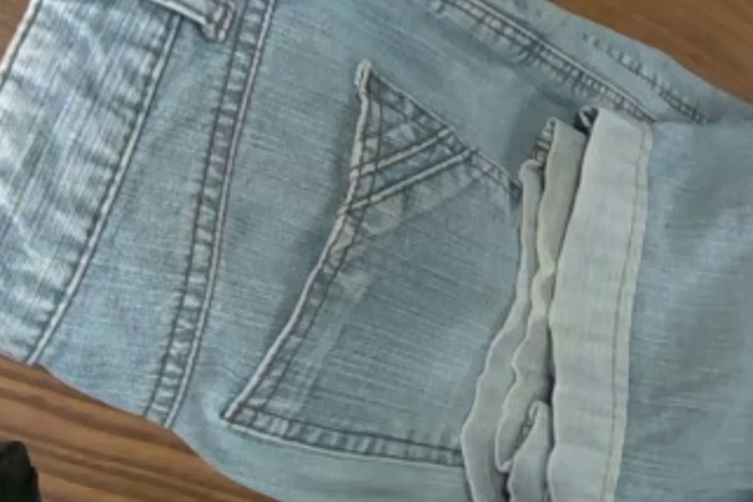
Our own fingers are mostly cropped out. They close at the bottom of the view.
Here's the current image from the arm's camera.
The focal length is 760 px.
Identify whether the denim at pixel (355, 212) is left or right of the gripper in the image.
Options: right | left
left
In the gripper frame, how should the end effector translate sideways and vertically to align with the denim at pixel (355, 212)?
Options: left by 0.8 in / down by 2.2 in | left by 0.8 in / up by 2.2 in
left by 0.8 in / down by 2.2 in
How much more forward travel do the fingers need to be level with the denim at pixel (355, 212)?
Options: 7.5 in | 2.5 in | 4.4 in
7.5 in
